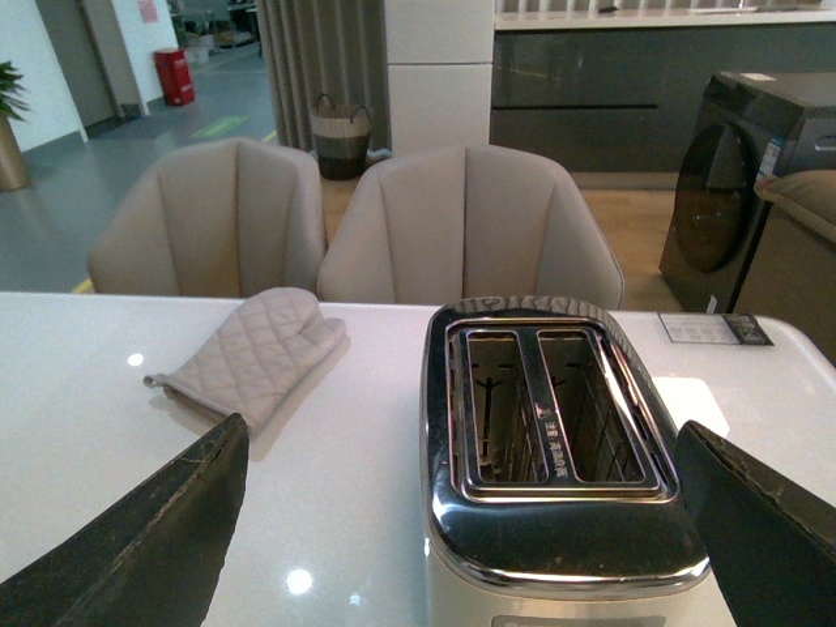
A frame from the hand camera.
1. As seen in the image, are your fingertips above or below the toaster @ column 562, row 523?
Above.
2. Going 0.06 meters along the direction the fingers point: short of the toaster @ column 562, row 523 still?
Yep.
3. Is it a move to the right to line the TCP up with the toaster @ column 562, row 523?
Yep.
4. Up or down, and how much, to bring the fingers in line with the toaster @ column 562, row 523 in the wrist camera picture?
Down by 0.149 meters.
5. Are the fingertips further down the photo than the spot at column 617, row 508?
Nope.
